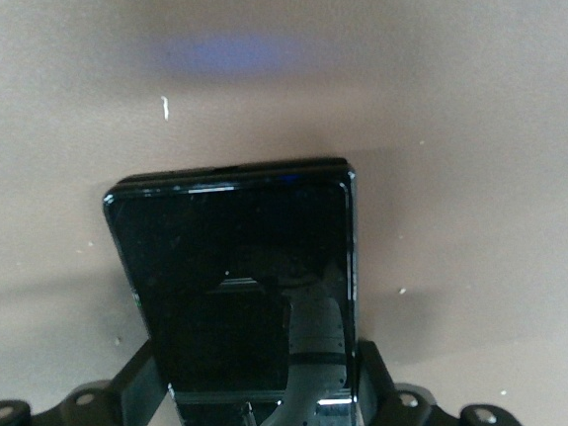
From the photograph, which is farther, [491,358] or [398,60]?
[491,358]

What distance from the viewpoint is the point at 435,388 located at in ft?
0.537

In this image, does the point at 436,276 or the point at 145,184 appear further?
the point at 436,276

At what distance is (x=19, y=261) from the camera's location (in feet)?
0.421

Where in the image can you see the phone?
(241, 302)

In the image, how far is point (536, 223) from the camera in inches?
4.91

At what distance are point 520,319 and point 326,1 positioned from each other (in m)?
0.134

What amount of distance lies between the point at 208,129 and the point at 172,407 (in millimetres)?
126

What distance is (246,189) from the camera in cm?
10.8

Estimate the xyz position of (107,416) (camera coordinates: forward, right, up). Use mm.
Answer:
(103, -48, -55)

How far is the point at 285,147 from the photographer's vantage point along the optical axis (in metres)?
0.111

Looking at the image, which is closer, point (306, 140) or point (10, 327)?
point (306, 140)

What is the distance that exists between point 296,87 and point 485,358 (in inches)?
5.26

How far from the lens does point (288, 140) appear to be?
11.0 cm

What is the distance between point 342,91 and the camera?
104 millimetres

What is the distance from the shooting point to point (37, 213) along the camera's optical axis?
12.0cm

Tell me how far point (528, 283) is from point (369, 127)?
0.087 metres

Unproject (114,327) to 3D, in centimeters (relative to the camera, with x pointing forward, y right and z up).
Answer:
(14.3, -6.4, -4.3)
